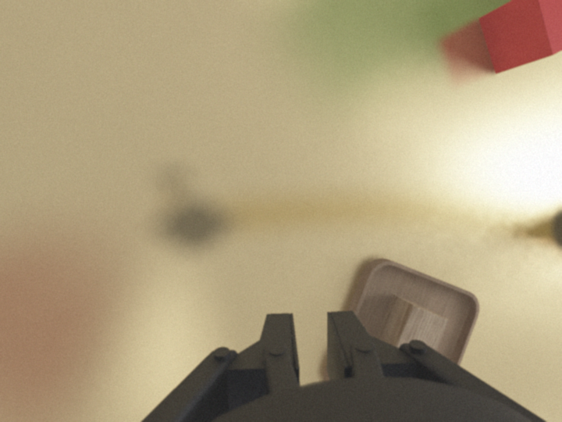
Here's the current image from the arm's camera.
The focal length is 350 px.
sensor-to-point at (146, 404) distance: 0.282 m
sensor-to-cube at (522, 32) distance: 0.310 m
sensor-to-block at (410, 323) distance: 0.306 m
